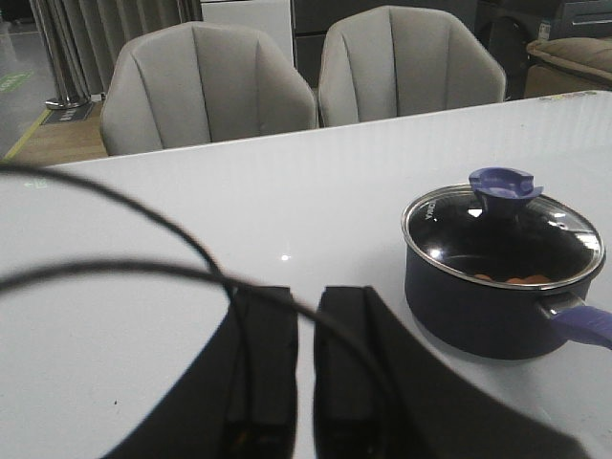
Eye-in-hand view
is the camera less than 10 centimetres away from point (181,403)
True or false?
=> true
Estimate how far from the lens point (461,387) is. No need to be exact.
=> 8 centimetres
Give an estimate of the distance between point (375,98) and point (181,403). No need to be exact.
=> 119 centimetres
